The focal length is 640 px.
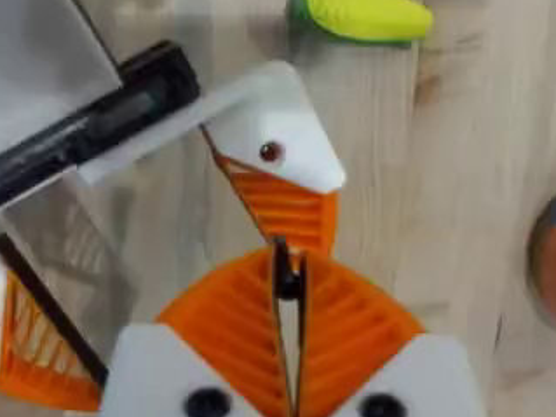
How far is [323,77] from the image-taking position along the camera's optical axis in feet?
1.402

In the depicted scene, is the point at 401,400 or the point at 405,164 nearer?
the point at 401,400

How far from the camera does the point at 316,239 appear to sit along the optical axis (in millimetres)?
269

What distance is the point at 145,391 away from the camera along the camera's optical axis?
0.141m

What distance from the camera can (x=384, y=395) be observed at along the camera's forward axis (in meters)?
0.142

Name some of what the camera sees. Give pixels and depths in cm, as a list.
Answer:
- yellow-green vegetable [363, 13]: 39.3 cm

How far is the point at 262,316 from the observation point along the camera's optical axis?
170mm

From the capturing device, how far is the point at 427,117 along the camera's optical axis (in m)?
0.447

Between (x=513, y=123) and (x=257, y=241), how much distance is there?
7.95 inches

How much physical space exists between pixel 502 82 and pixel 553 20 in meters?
0.053

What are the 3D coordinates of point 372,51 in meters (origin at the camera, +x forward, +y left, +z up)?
(0.429, -0.062, 0.104)

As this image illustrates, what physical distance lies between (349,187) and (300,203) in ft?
0.631

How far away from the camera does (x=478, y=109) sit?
45.2cm

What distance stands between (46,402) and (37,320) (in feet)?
0.116

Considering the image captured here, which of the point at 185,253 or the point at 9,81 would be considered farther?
the point at 185,253

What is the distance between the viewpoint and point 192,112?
22.4 centimetres

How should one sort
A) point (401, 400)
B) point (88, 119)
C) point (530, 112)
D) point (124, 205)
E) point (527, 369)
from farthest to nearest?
point (527, 369) > point (530, 112) > point (124, 205) > point (88, 119) > point (401, 400)

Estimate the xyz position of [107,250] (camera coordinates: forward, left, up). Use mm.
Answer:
(432, 116, -29)
